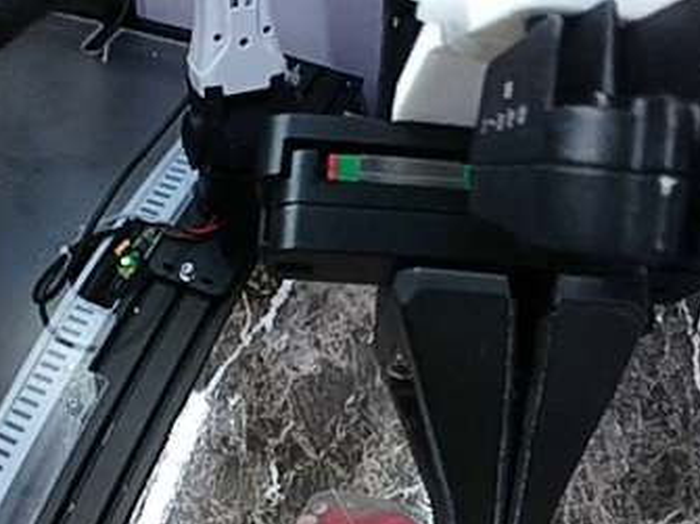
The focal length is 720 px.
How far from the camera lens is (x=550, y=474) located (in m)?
0.125

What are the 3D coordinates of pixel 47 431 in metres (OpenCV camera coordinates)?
(-0.220, 0.118, 0.477)

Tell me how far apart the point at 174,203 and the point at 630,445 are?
0.433m

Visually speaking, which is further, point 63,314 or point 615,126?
point 63,314

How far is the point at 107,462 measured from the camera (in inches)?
18.50

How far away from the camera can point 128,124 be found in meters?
0.672

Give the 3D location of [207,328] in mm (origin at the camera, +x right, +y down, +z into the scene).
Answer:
(-111, 51, 552)

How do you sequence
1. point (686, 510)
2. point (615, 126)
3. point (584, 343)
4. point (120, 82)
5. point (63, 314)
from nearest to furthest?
point (615, 126) → point (584, 343) → point (686, 510) → point (63, 314) → point (120, 82)

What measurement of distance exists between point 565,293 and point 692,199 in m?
0.071

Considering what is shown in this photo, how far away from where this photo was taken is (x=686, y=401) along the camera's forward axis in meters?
0.547

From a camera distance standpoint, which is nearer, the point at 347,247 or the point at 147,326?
the point at 347,247

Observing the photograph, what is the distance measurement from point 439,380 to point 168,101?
2.082 ft

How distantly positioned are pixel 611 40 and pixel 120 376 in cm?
50.1

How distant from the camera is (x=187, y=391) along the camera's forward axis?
1.680 feet

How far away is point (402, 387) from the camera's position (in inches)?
6.61

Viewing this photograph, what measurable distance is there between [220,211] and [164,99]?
186 millimetres

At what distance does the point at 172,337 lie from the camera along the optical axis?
0.538 m

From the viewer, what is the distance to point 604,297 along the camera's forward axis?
12.3cm

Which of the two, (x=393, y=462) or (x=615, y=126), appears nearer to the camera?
(x=615, y=126)

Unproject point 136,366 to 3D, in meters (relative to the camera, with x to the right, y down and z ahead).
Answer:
(-0.161, 0.077, 0.521)

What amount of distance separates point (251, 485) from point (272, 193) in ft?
1.266

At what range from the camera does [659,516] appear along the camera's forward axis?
48.2 centimetres

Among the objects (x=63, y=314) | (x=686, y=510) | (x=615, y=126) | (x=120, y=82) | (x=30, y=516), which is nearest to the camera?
(x=615, y=126)
